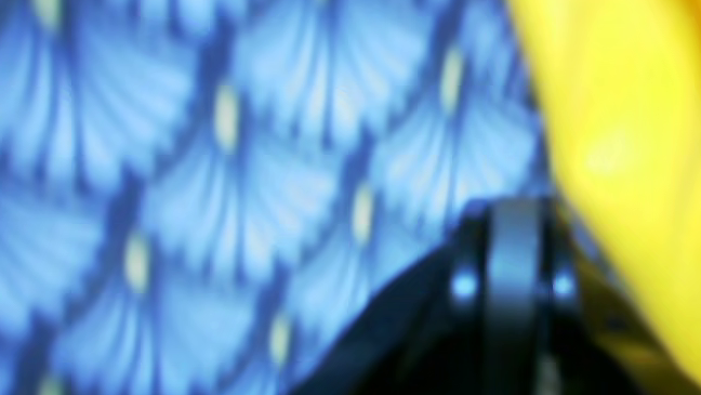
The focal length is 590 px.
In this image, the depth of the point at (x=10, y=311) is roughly 111 mm.
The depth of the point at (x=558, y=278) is 91 mm.
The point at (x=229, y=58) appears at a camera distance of 104 mm.
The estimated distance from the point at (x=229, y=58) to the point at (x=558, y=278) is 63 mm.
